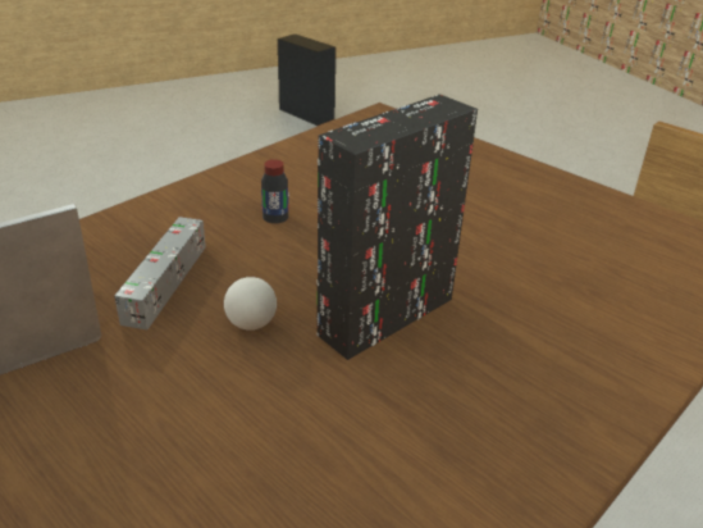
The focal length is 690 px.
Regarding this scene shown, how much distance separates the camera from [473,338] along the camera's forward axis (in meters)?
0.879

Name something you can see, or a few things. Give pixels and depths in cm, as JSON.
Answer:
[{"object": "bottle", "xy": [274, 192], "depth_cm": 105.5}, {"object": "box", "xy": [160, 273], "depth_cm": 88.8}]

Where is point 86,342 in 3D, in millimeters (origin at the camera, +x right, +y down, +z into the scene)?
(-324, 96, 839)

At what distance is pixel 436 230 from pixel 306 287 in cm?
21.3

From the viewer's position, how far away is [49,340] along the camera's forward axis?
0.804 meters

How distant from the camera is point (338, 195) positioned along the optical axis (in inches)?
28.61

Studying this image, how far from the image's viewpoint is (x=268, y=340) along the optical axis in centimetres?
86.3

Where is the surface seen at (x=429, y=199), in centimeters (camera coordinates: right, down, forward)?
(9.0, -7.5, 80.0)

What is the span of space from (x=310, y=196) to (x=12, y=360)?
54.1 cm

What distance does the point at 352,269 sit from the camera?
76.3cm

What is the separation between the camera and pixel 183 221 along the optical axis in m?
0.994

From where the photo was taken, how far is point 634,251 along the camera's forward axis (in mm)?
1053

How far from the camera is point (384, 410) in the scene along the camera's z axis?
77.5 cm
